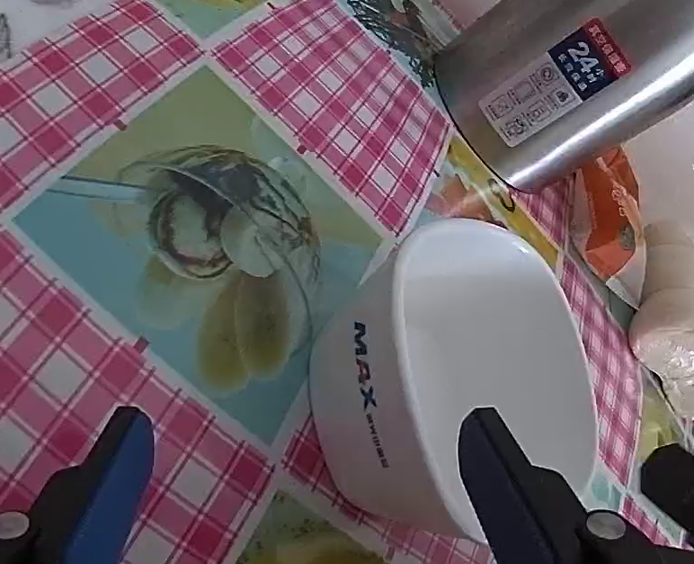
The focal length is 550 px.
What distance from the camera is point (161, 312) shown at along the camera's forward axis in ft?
0.564

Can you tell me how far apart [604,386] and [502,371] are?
0.530 ft

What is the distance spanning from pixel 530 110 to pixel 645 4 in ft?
0.326

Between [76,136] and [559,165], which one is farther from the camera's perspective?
[559,165]

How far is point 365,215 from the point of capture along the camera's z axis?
0.252 m

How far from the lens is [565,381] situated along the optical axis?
211 mm

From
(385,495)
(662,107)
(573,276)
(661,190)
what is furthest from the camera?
(661,190)

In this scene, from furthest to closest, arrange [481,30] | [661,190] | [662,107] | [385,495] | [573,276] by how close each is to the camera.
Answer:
[661,190] → [573,276] → [481,30] → [662,107] → [385,495]

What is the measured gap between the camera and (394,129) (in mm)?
288

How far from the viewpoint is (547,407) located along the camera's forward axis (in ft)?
0.695

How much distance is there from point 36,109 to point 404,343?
14.8cm

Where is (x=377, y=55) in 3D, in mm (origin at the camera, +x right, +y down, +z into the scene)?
(20, -138, 318)

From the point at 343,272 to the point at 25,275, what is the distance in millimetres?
127

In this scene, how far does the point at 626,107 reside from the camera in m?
0.290

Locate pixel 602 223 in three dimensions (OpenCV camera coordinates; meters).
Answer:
(0.187, -0.041, 0.370)

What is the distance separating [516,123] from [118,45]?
235mm

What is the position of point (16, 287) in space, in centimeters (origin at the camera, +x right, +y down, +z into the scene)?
(-9.8, 0.2, 14.3)

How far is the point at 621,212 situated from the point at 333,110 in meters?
0.236

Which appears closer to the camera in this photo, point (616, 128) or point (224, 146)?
point (224, 146)

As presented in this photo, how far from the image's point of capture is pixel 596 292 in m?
0.388

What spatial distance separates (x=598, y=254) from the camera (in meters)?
0.361

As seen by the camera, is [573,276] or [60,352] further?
[573,276]

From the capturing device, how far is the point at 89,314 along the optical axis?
0.510 feet
